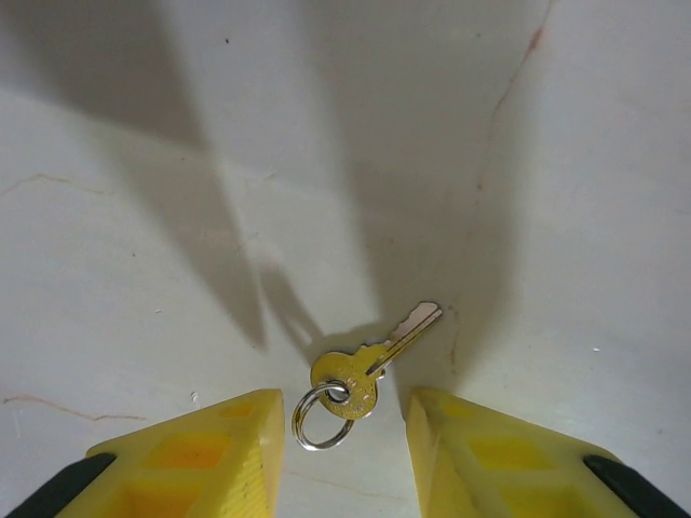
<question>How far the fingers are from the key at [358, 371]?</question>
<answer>approx 1.1 centimeters</answer>
